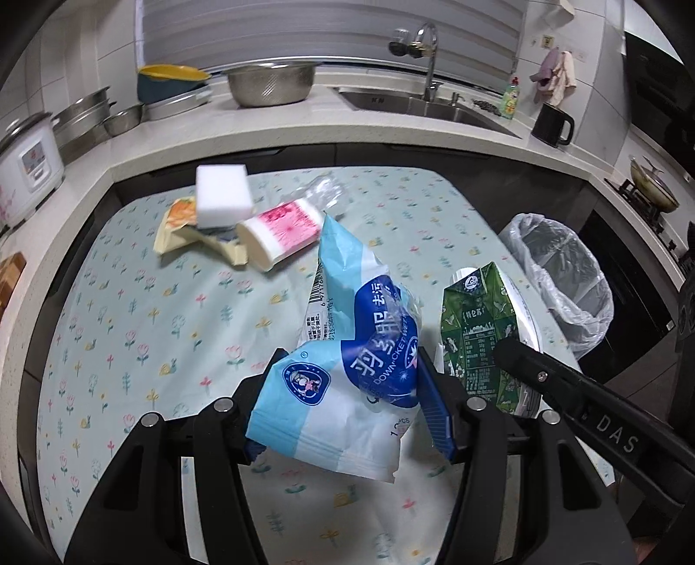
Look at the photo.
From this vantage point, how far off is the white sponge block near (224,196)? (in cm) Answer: 28.0
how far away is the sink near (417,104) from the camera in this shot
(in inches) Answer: 33.5
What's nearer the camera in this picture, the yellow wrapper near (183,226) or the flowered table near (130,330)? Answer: flowered table
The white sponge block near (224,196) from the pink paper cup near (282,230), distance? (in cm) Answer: 9.4
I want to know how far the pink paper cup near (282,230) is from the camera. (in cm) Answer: 26.5
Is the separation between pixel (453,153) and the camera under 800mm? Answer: Yes
